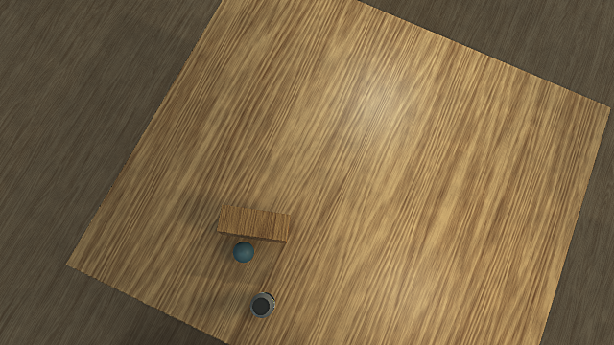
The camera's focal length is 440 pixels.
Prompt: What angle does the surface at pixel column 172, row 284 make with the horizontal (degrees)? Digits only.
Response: 0

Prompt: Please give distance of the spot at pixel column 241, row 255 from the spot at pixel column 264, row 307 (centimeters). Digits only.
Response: 12.7

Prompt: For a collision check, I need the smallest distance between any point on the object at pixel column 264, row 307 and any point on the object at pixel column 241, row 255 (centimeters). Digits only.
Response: 6.6

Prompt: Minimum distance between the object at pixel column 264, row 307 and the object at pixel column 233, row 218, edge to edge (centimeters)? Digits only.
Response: 10.2

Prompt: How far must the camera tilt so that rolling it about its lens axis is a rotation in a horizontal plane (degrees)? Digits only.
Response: 14

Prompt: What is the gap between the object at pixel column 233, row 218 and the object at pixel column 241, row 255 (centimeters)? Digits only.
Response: 0.9

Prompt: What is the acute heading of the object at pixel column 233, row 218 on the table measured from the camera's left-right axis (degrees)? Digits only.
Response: 8

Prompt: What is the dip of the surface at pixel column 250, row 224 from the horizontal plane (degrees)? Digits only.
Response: 0

